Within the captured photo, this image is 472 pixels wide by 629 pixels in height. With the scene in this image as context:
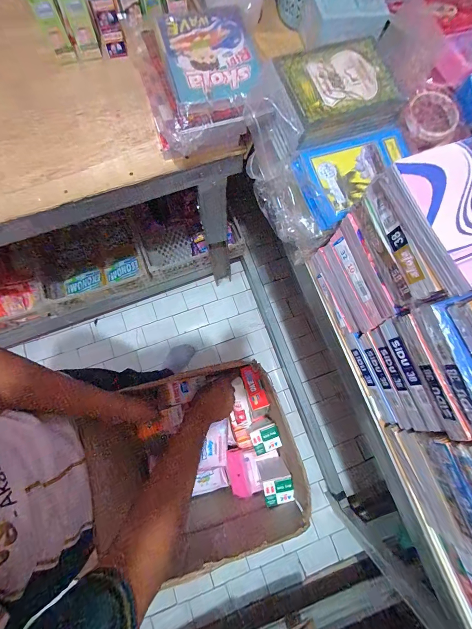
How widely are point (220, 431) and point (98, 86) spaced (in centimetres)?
84.5

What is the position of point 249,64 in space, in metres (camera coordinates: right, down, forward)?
(0.024, -0.445, 0.514)

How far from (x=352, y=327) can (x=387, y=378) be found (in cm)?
10.1

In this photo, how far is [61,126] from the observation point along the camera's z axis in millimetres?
624

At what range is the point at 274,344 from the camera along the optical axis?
53.95 inches

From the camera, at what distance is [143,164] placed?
24.01 inches

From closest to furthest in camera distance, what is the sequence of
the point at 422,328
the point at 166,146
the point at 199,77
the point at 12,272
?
1. the point at 422,328
2. the point at 199,77
3. the point at 166,146
4. the point at 12,272

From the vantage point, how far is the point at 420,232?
32.4 cm

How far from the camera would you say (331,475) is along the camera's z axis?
1.19 m

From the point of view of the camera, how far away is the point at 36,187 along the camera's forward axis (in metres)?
0.58

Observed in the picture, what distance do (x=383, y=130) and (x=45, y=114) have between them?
0.71m

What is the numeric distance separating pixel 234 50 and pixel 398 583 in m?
1.44

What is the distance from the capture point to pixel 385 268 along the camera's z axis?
0.39 m

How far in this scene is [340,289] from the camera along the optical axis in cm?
51.3

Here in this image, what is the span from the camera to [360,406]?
122.3cm

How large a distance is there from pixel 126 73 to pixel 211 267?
0.69 metres

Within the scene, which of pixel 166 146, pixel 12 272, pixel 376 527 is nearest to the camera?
pixel 166 146

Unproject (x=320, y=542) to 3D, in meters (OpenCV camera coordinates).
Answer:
(0.331, 0.889, 1.124)

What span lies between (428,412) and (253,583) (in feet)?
3.77

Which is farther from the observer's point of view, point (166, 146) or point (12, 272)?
point (12, 272)

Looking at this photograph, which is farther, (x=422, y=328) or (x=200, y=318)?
(x=200, y=318)

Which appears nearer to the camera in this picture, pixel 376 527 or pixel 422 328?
pixel 422 328

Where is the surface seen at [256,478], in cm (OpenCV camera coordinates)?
(4.6, 37.5, 66.0)
